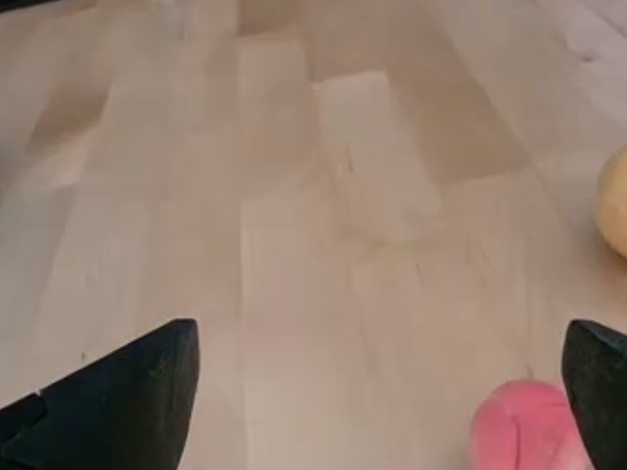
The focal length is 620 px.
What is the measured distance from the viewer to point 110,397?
2.93 inches

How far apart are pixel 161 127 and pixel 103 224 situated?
0.298 feet

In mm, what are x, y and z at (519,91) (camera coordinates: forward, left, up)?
(335, -114, 78)

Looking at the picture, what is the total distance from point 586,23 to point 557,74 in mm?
68

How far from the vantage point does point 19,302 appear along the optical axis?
0.283m

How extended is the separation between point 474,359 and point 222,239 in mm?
131

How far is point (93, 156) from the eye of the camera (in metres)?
0.372

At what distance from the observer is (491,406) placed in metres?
0.172

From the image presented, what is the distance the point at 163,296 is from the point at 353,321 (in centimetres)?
8.6

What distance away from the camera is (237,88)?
403mm

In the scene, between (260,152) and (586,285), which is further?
(260,152)

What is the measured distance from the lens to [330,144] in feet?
1.087

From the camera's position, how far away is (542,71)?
0.347 m

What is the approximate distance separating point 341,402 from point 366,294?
0.164 ft

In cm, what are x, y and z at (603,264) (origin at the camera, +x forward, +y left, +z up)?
(23.3, -11.2, -1.1)

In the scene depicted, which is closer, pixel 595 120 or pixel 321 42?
pixel 595 120

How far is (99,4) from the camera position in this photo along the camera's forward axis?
591 millimetres

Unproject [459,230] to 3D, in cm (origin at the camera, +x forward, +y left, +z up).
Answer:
(26.2, -6.3, 0.2)

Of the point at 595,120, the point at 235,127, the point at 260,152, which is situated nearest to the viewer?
the point at 595,120

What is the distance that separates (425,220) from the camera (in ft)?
0.891

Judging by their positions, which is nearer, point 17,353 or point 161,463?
point 161,463

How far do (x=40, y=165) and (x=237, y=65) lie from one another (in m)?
0.146

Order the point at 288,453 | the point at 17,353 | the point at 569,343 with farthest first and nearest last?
the point at 17,353 → the point at 288,453 → the point at 569,343
